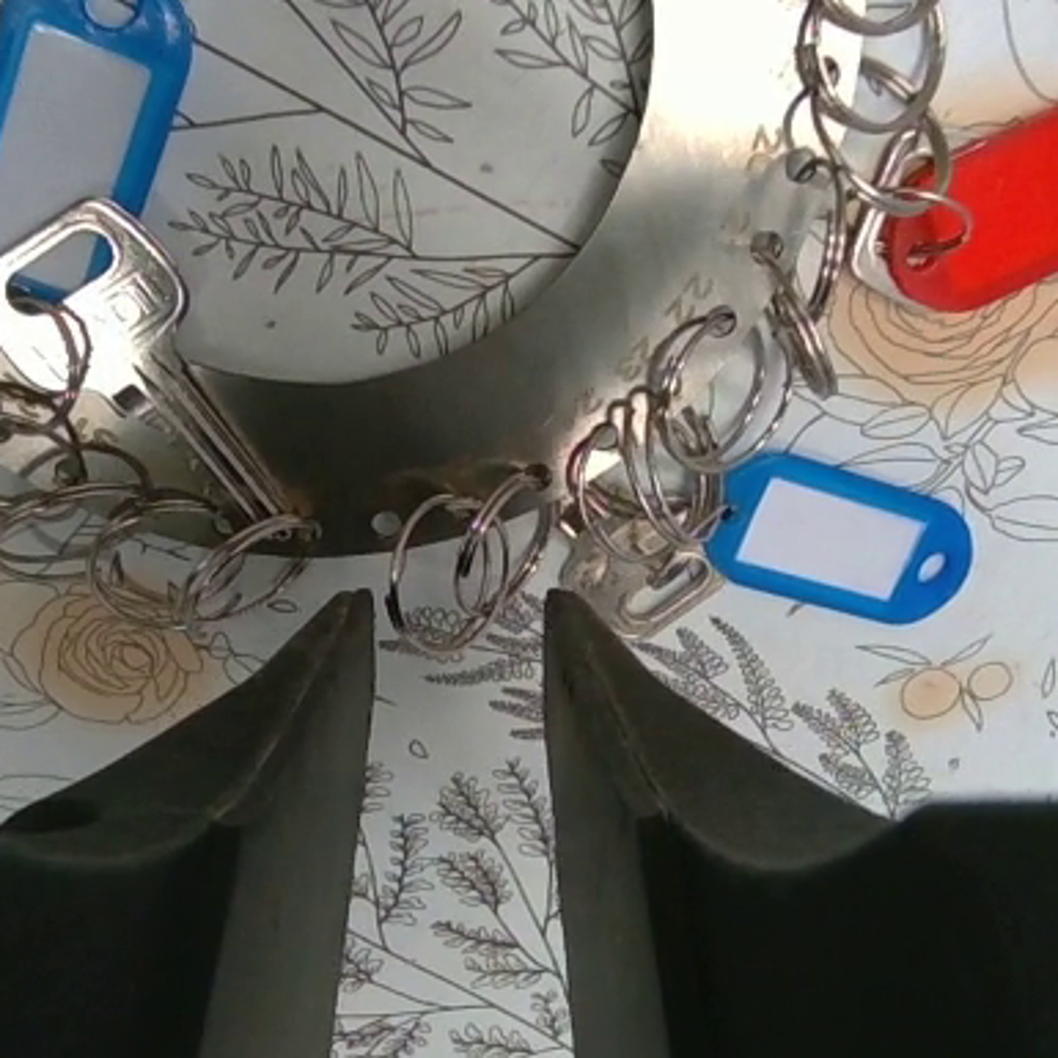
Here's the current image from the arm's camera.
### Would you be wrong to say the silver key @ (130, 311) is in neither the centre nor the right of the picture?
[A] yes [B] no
B

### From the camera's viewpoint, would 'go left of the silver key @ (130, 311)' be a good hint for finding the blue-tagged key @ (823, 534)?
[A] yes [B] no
B

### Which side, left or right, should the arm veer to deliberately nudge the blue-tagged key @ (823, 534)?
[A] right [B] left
A

